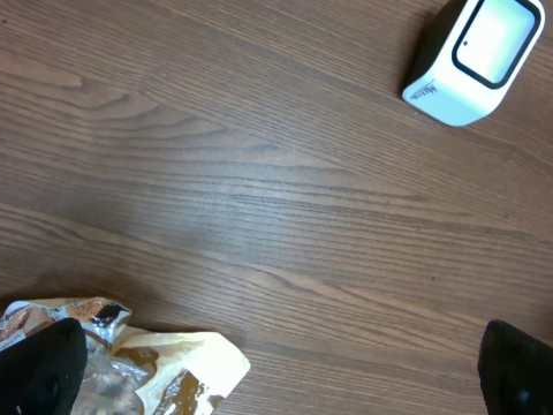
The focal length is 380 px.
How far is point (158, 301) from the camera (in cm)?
34.4
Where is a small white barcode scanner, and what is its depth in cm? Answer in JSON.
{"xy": [479, 38], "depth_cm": 36.4}
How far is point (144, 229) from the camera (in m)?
0.342
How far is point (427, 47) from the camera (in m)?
0.402
